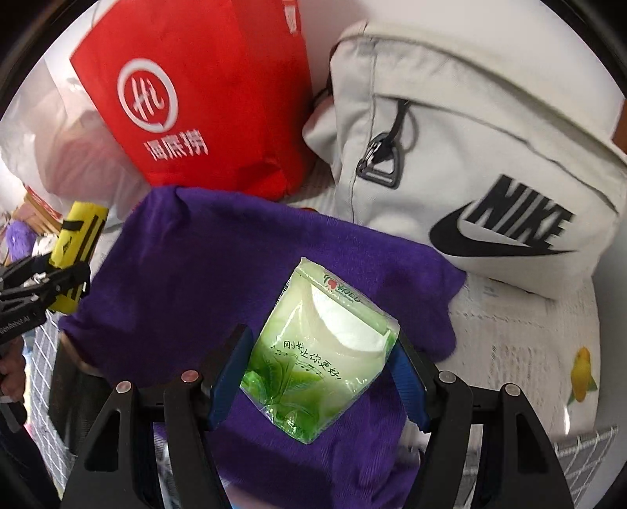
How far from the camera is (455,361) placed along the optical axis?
157 mm

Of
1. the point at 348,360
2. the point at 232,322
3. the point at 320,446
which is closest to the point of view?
the point at 348,360

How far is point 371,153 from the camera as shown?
15.5cm

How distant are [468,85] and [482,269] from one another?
5.58 inches

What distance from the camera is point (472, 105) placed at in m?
0.102

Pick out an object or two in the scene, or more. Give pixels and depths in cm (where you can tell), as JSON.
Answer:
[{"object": "yellow pouch", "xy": [78, 235]}, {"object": "grey Nike bag", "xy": [490, 156], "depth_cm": 11.2}, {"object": "green tissue pack", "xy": [325, 360], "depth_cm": 8.9}]

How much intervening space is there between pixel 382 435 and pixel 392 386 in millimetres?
33

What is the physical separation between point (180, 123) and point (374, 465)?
29.9 cm

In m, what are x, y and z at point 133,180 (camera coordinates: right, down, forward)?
(-0.274, -0.128, 0.261)

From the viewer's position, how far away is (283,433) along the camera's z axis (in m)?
0.142

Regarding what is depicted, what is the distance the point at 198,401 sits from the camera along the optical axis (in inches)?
2.45

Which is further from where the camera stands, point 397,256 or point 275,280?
point 275,280

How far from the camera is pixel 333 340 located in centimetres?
8.9

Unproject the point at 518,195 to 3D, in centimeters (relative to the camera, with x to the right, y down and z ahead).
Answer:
(13.4, -4.8, 11.5)

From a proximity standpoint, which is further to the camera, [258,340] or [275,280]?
[275,280]

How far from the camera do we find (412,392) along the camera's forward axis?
2.91 inches

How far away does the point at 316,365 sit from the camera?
0.090 m

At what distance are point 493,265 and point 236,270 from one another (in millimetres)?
223
